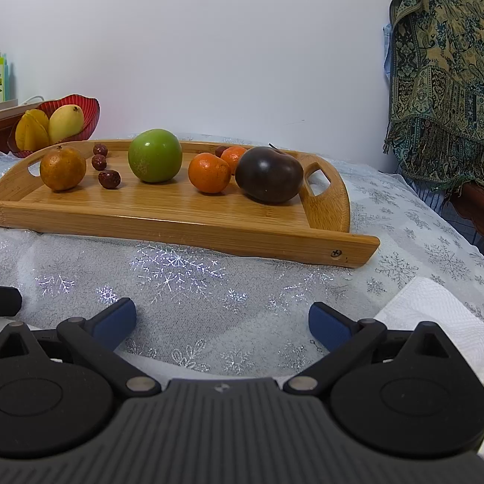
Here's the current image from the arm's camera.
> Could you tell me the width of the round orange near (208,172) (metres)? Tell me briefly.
For the round orange near (208,172), the width is 0.041 m.
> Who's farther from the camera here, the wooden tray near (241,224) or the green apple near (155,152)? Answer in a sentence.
Seen from the camera, of the wooden tray near (241,224) and the green apple near (155,152) the further one is the green apple.
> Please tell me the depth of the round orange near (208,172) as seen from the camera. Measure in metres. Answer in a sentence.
The camera is separated from the round orange near (208,172) by 0.249 m.
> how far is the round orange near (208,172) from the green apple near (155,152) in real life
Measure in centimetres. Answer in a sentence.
Between the green apple near (155,152) and the round orange near (208,172), the distance is 6.0 cm.
